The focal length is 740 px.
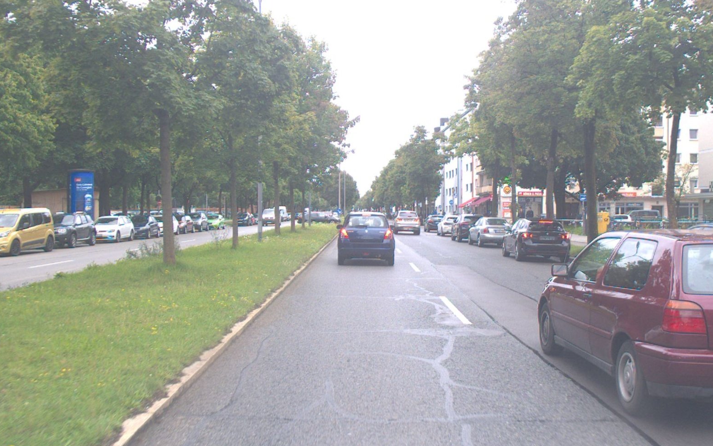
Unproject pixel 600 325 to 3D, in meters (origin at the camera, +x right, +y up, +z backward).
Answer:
(2.14, -0.85, -6.43)

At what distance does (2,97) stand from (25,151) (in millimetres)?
3957

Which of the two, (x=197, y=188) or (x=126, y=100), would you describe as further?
(x=197, y=188)

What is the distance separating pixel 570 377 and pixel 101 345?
4.50m

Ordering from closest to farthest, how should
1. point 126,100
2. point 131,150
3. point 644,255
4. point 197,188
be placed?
point 644,255, point 126,100, point 131,150, point 197,188

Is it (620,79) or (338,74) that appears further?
(338,74)

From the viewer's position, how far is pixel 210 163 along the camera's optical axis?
73.7ft

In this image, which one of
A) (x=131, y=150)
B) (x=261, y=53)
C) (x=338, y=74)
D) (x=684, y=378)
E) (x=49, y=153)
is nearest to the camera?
(x=684, y=378)

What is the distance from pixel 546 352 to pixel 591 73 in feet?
44.4

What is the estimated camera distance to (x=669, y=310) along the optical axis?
5172mm

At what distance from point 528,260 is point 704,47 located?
929 cm

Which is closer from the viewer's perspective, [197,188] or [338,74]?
[338,74]

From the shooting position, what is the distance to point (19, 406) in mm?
5110

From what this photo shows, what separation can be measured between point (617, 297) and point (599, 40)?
13667mm

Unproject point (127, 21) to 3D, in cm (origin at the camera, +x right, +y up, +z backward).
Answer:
(-366, 307, -1184)

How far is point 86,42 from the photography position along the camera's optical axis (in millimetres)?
13855

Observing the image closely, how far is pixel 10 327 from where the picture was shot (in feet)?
26.7

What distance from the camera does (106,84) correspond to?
15757 mm

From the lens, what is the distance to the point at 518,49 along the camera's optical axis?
2509 centimetres

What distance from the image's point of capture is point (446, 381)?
6.71 meters

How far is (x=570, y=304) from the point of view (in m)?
7.37

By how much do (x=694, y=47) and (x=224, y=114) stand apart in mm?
12181

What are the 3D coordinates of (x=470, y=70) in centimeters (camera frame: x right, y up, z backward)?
(740, 950, -4782)
